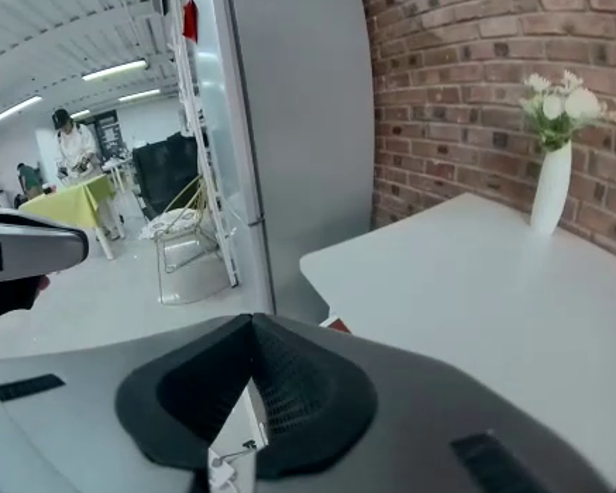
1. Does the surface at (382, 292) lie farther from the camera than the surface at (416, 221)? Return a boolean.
False
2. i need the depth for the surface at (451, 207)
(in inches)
20.8
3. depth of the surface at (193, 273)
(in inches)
57.5
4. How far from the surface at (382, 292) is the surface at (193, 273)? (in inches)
59.1
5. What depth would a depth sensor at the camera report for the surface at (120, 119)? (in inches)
98.1
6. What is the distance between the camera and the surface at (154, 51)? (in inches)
86.1
